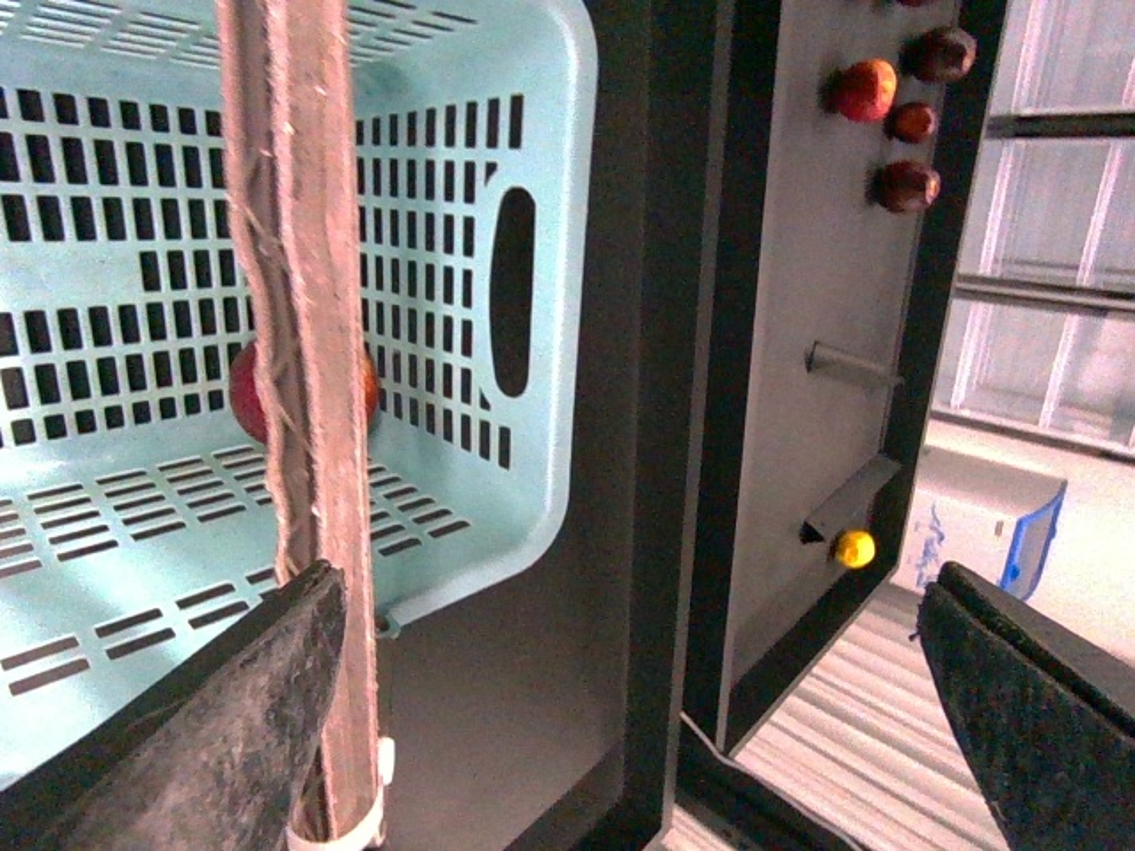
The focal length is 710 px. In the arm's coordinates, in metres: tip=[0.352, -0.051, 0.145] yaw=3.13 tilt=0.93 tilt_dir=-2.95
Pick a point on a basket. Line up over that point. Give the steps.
Basket: at (564, 124)
Spot straight below the gripper: (305, 449)
Offset right in the image ≈ 0.212 m
Offset up in the image ≈ 0.075 m
Image right, in the arm's axes = (cos(yaw), sin(yaw)) = (cos(3.13), sin(3.13)) = (-1.000, 0.012)
Image up, in the arm's axes = (-sin(yaw), cos(yaw)) = (-0.012, -1.000)
Move = offset right × image right + offset up × image up = 0.212 × (-1.000, 0.012) + 0.075 × (-0.012, -1.000) = (-0.213, -0.072) m
Goal = tip + move = (0.352, -0.051) + (-0.213, -0.072) = (0.139, -0.123) m
Length of the move = √((-0.213)² + (-0.072)²) = 0.225 m
Lined up before the move (within 0.02 m)? 0.225 ≥ 0.02, so no
